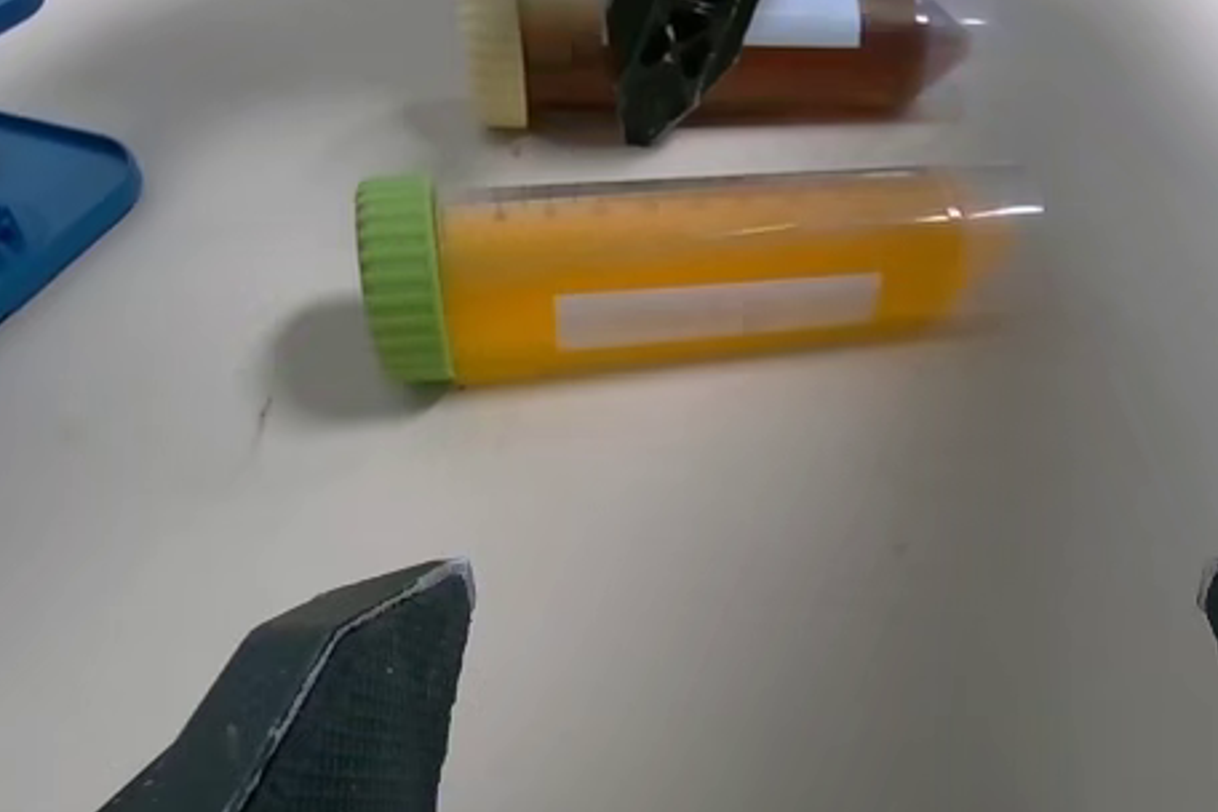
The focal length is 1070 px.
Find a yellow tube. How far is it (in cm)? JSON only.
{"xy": [562, 281], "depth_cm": 17.1}
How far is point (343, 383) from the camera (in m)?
0.181
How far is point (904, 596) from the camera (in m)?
0.151
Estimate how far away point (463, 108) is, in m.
0.233
